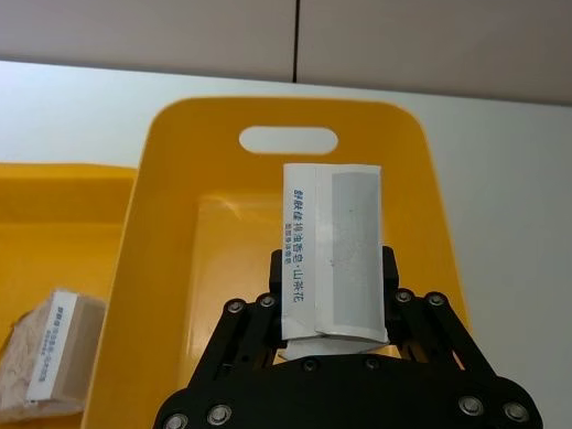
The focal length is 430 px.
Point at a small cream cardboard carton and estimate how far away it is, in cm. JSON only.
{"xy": [334, 233], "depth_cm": 15.2}
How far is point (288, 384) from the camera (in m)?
0.119
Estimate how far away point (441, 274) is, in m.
0.279
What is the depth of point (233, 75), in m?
0.530
